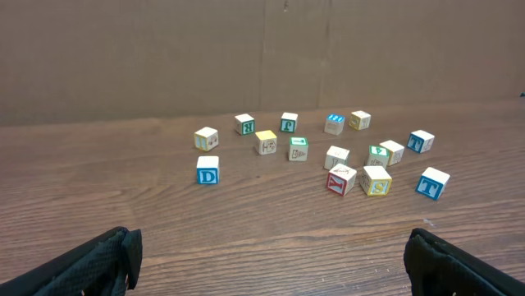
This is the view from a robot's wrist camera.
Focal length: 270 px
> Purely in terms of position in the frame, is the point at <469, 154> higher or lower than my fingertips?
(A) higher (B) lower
A
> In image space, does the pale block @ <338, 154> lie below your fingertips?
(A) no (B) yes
A
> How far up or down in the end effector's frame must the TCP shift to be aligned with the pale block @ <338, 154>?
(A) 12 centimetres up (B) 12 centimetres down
B
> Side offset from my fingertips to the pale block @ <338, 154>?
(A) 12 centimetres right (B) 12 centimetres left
A
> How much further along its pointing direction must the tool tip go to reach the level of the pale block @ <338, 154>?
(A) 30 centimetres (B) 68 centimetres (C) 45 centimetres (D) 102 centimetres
A
